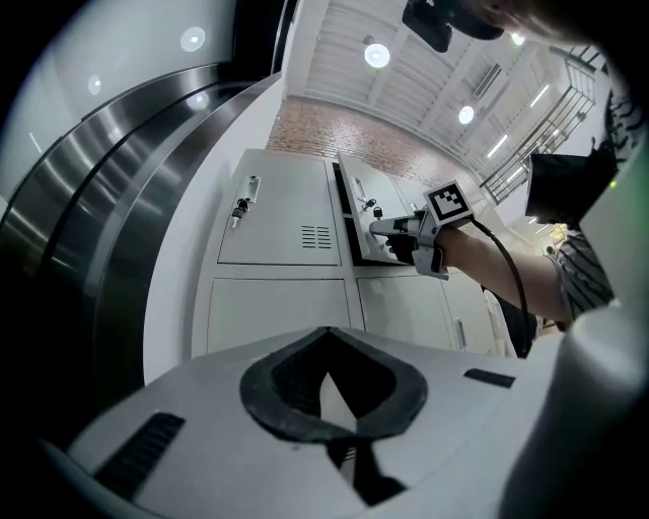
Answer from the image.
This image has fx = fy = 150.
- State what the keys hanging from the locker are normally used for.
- Locking and unlocking it
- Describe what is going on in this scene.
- A person wearing a hand-mounted device with a black and white square marker is reaching for a grey locker that is partly open. Other locker doors are beside and below it, and keys hang from a lock. The room has a brick wall and a white ceiling with bright lights.
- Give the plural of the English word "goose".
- Geese
- Could you figure out which of point (217, 295) and the door seen at (356, 208) is farther away?
- The door seen at (356, 208) sits farther back.
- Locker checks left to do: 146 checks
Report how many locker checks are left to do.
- 146 checks
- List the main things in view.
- Lockers, keys, a person's arm, a square marker, a cable, a brick wall, ceiling lights, a railing
